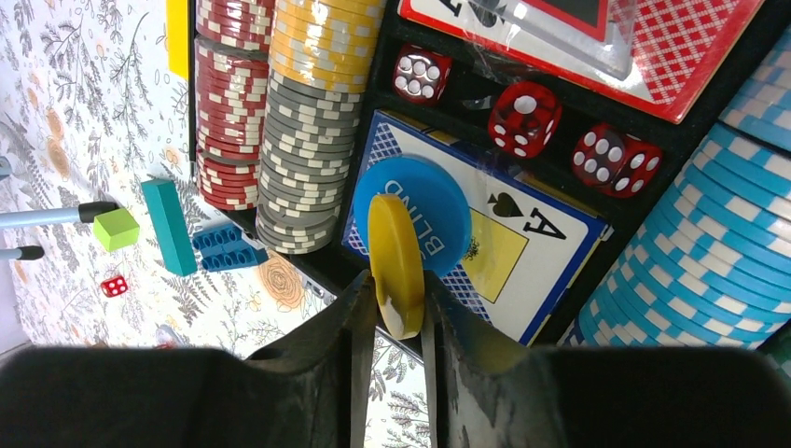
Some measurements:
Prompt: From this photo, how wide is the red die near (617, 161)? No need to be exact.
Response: 2 cm.

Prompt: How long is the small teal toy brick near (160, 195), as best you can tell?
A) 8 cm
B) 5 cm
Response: A)

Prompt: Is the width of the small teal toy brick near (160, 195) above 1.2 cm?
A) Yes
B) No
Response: A)

